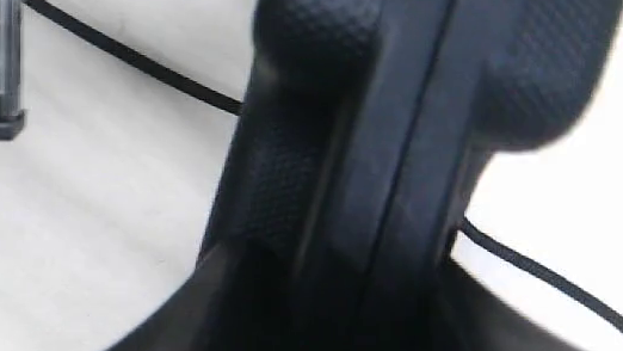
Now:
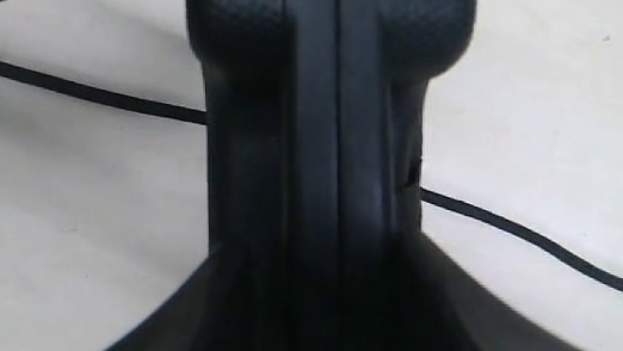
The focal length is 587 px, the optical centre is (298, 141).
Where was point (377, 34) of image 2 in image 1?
moved
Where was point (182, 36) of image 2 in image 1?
hidden
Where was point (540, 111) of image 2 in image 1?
out of view
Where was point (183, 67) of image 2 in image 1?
hidden
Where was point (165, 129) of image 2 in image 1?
hidden
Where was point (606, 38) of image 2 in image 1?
out of view
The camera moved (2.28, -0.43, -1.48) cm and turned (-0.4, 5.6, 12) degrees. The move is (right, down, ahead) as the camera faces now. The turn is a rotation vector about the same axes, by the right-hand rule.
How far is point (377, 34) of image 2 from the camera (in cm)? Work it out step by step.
In image 1: it moved, so can't triangulate
Estimated depth ≈ 10.6 cm
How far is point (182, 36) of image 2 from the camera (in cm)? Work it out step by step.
In image 1: hidden, so can't triangulate
Estimated depth ≈ 31.2 cm
